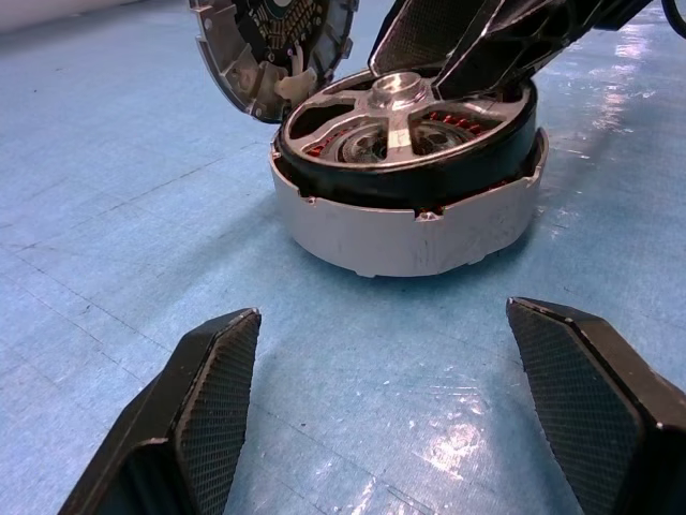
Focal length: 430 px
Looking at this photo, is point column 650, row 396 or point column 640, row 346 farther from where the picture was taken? point column 640, row 346
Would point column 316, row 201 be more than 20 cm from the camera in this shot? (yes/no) no
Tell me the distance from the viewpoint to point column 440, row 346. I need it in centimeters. Point column 440, row 346 sits about 11.8 cm away.
